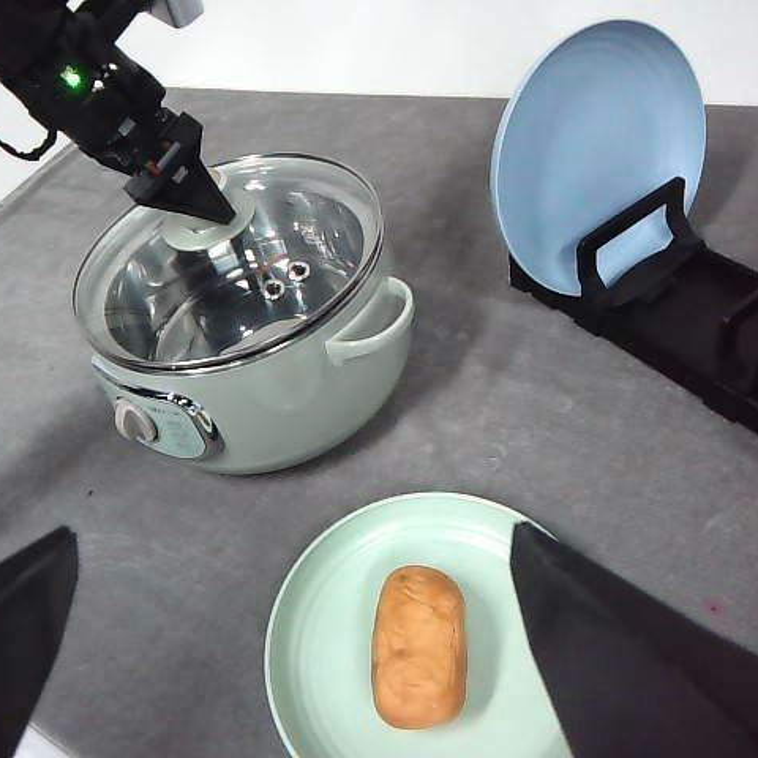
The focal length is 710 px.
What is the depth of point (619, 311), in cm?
55.6
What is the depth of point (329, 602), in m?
0.465
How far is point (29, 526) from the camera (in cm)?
58.9
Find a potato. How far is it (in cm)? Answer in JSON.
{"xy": [419, 645], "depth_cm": 38.6}
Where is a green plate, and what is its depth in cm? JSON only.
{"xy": [313, 634], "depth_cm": 45.3}
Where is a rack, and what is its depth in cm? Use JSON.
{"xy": [692, 316], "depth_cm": 54.3}
